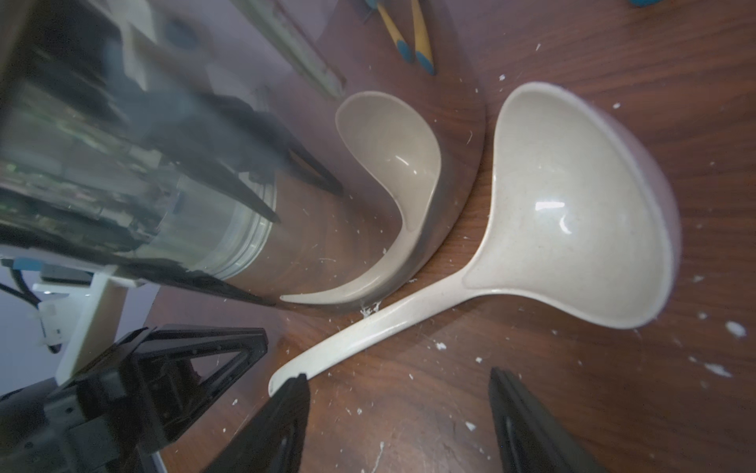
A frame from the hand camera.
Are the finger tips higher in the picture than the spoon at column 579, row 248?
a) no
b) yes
a
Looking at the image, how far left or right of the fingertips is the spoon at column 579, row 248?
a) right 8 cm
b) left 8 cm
a
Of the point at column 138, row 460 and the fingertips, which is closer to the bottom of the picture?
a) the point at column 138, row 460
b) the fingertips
a
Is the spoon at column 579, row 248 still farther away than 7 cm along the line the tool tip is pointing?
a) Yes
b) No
b
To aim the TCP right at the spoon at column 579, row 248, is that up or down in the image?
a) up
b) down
a
